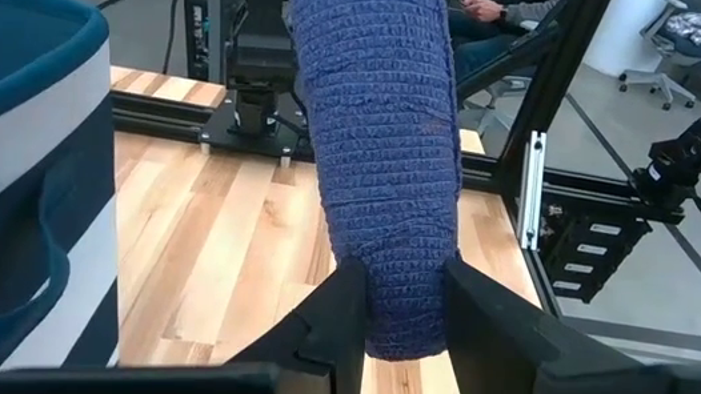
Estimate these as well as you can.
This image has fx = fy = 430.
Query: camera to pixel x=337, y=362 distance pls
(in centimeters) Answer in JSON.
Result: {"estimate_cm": 6.2}
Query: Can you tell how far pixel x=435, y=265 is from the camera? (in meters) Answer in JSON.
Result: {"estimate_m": 0.104}
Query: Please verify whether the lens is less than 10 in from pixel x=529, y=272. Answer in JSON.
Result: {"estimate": false}
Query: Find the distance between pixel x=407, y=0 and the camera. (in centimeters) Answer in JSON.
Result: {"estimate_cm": 10.6}
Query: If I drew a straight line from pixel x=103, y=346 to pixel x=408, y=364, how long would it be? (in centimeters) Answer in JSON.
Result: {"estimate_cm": 23.7}
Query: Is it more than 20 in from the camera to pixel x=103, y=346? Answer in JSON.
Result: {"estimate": false}
